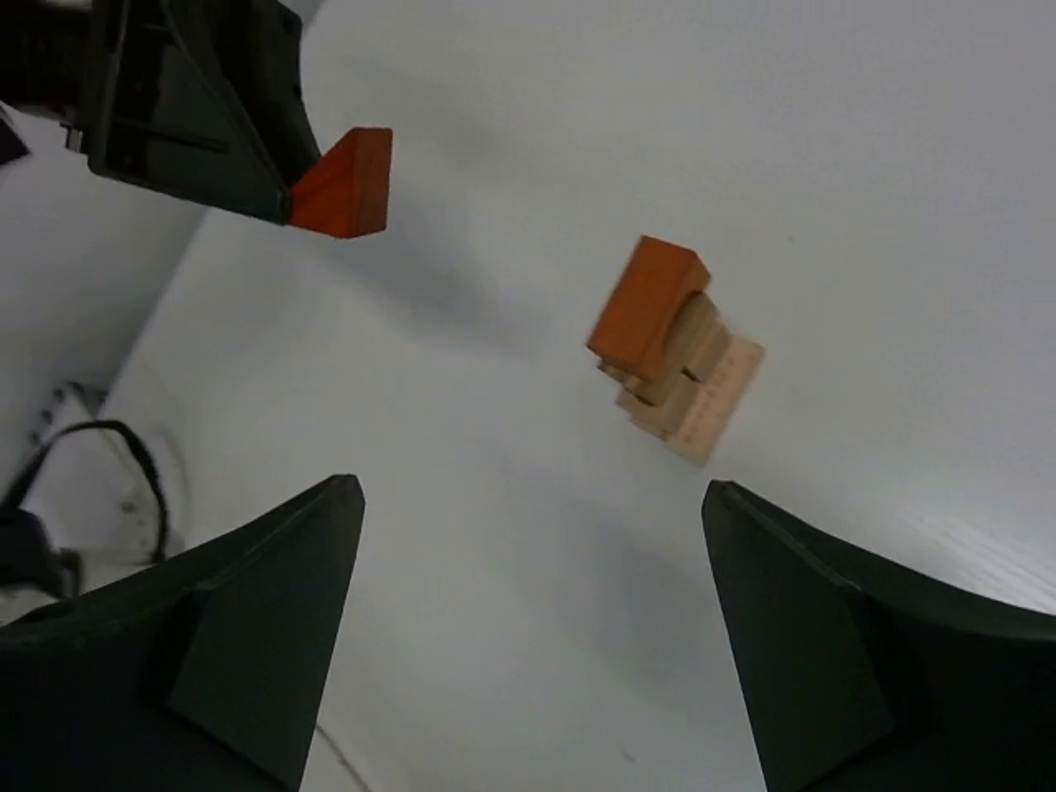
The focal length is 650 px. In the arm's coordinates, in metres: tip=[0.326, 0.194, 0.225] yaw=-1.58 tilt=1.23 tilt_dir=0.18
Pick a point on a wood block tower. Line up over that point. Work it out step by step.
Wood block tower: pixel (662, 339)
Spot straight below the gripper: (741, 569)
Gap right in the picture ≈ -0.005 m
Gap up in the picture ≈ 0.097 m
Picture right, in the arm's axes = (cos(yaw), sin(yaw)) = (cos(-1.58), sin(-1.58)) = (-0.009, -1.000)
Picture up, in the arm's axes = (-sin(yaw), cos(yaw)) = (1.000, -0.009)
Move = gap right × picture right + gap up × picture up = -0.005 × (-0.009, -1.000) + 0.097 × (1.000, -0.009) = (0.097, 0.004) m
Goal = tip + move = (0.326, 0.194) + (0.097, 0.004) = (0.423, 0.198) m
Length of the move = √(0.097² + 0.004²) = 0.097 m
Lined up already (within 0.02 m)? 0.097 ≥ 0.02, so no
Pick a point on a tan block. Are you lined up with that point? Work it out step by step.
Tan block: pixel (720, 395)
Spot straight below the gripper: (741, 569)
Gap right in the picture ≈ 0.002 m
Gap up in the picture ≈ 0.093 m
Picture right, in the arm's axes = (cos(yaw), sin(yaw)) = (cos(-1.58), sin(-1.58)) = (-0.009, -1.000)
Picture up, in the arm's axes = (-sin(yaw), cos(yaw)) = (1.000, -0.009)
Move = gap right × picture right + gap up × picture up = 0.002 × (-0.009, -1.000) + 0.093 × (1.000, -0.009) = (0.093, -0.003) m
Goal = tip + move = (0.326, 0.194) + (0.093, -0.003) = (0.419, 0.191) m
Length of the move = √(0.093² + (-0.003)²) = 0.093 m
Lined up (within 0.02 m)? 0.093 ≥ 0.02, so no
